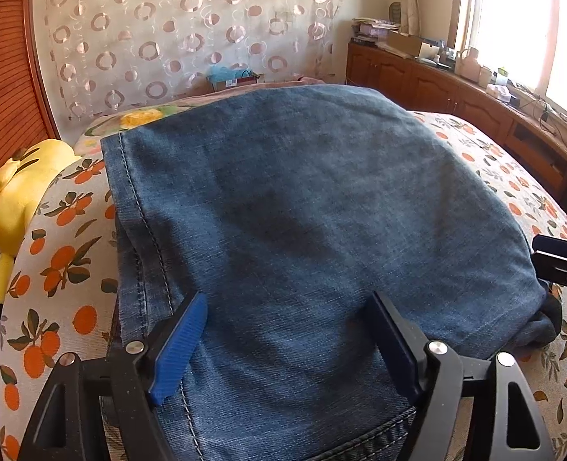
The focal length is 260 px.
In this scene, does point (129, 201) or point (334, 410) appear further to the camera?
point (129, 201)

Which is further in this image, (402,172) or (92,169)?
(92,169)

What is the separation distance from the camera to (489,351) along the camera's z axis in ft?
0.267

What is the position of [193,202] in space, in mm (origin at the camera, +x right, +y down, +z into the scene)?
(-45, -14, 123)

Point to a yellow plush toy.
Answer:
(20, 198)

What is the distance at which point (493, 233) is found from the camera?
0.381 ft

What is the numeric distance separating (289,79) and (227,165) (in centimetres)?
193.9

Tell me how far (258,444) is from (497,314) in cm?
12.2

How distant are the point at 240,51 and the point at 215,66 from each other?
0.207 metres

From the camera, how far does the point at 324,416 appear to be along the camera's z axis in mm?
74

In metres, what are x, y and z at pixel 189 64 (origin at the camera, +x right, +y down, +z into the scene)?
(-0.646, -1.137, 1.416)

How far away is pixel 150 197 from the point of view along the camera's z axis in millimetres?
119

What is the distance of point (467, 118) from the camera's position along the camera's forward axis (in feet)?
3.345

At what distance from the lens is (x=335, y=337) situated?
0.306ft

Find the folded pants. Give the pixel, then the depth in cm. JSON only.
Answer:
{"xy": [313, 218], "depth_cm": 12.3}

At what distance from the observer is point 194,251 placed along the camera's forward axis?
10.9cm

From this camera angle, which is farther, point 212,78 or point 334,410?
point 212,78

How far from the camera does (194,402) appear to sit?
0.241 feet

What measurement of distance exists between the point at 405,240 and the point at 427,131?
0.361 ft
